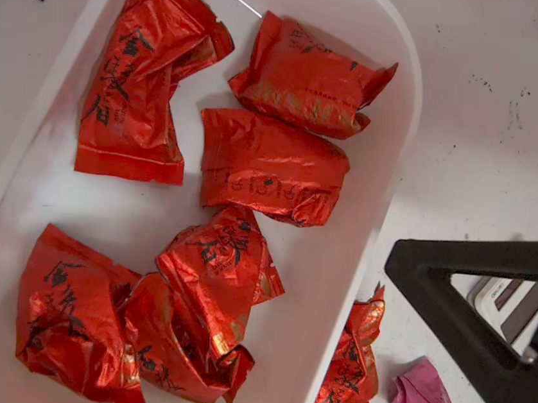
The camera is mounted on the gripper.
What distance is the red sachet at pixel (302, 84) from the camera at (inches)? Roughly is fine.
9 inches.
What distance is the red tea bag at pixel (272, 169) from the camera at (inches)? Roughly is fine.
9 inches.
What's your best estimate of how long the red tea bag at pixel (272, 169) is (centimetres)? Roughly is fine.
8 centimetres.
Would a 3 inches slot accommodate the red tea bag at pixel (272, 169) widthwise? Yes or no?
Yes.
